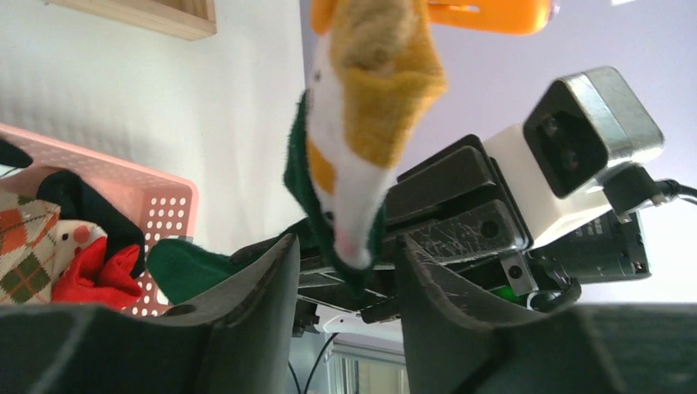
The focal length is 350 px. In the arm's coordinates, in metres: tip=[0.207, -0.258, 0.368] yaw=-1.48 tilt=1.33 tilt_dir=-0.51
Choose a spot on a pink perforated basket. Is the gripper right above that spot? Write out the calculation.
Pink perforated basket: pixel (151, 196)
Going straight down, the gripper lands at: (1, 231)
Offset right in the image: about 0.166 m
Offset up in the image: about 0.036 m
Image right, in the arm's axes = (cos(yaw), sin(yaw)) = (cos(-1.48), sin(-1.48)) = (0.091, -0.996)
Image up, in the arm's axes = (-sin(yaw), cos(yaw)) = (0.996, 0.091)
Move = offset right * image right + offset up * image up = 0.166 * (0.091, -0.996) + 0.036 * (0.996, 0.091) = (0.051, -0.162) m
New position = tip + move = (0.207, -0.258) + (0.051, -0.162) = (0.258, -0.420) m
Distance to move = sqrt(0.051^2 + (-0.162)^2) = 0.170 m
Lined up (within 0.02 m)? 0.170 >= 0.02, so no
